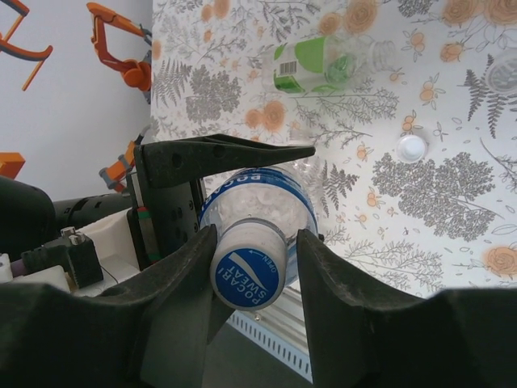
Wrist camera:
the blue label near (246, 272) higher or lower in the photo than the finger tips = lower
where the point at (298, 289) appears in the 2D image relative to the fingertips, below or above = below
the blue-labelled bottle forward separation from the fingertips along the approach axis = 11mm
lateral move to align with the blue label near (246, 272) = left by 3mm
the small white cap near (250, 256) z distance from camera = 120mm
